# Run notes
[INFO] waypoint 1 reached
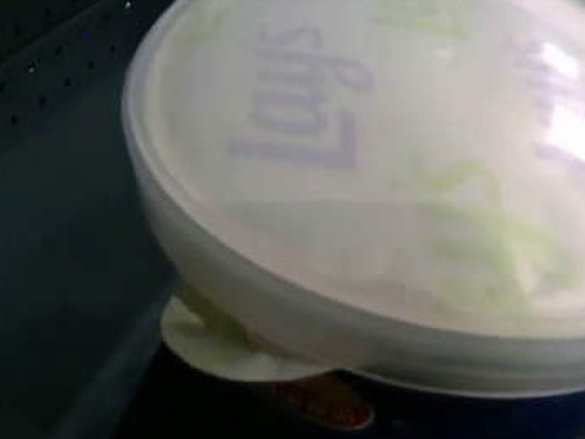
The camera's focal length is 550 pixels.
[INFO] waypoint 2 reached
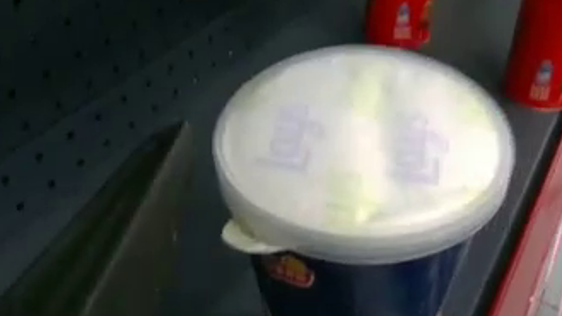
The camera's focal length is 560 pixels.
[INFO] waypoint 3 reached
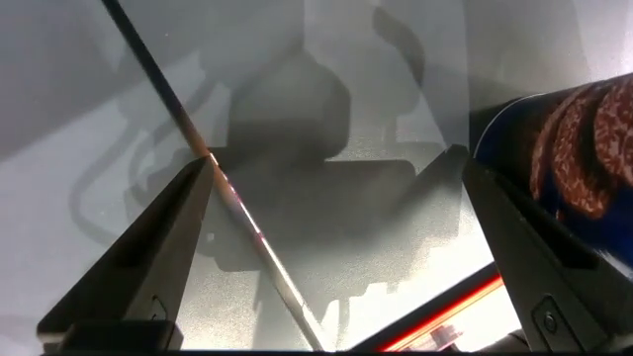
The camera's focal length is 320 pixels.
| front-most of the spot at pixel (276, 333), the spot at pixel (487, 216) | The spot at pixel (487, 216) |
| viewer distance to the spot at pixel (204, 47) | 13 centimeters |
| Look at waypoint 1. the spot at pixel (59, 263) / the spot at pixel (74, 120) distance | 13 centimeters |
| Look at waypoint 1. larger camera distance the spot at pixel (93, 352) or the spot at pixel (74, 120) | The spot at pixel (74, 120) |
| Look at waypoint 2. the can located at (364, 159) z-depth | 12 centimeters |
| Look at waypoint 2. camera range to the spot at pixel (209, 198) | 41 centimeters |
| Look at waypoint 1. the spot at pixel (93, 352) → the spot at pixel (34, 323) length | 4 centimeters |
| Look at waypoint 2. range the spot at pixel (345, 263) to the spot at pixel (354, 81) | 4 centimeters |
